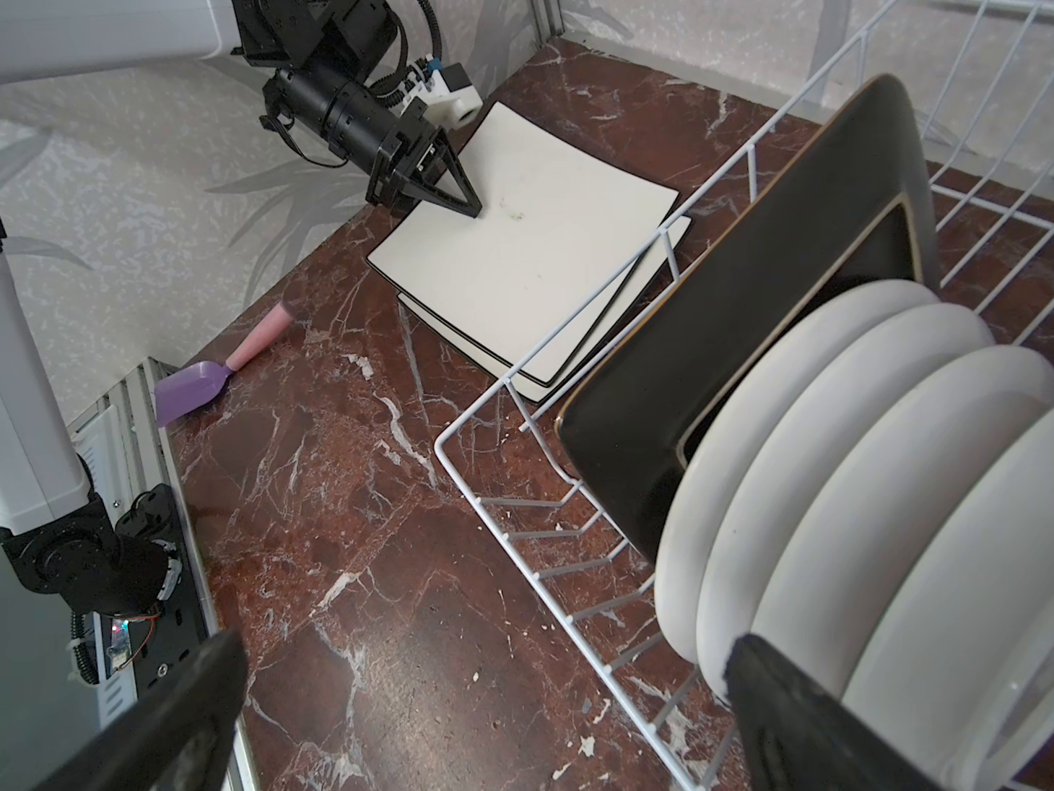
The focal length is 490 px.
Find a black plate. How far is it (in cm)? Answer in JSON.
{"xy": [836, 230], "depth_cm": 19.0}
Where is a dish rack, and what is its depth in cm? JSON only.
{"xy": [1018, 63], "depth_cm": 35.5}
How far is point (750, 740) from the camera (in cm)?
8.5
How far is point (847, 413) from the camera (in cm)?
17.4
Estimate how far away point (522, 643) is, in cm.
34.7
